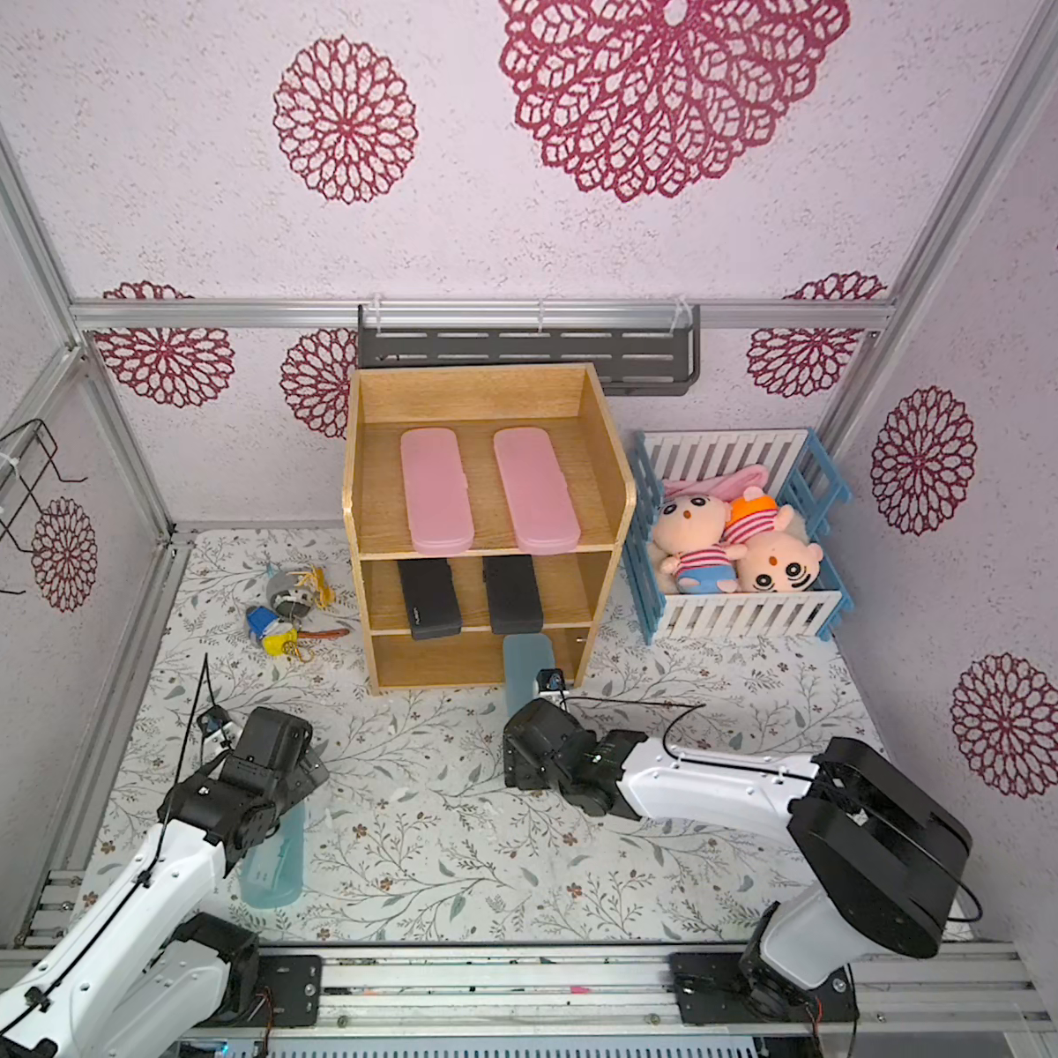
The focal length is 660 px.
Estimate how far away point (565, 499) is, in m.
0.80
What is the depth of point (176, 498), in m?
1.23
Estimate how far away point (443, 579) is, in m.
0.92
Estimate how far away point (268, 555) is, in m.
1.20
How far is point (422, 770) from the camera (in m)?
0.93
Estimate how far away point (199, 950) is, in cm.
64.2
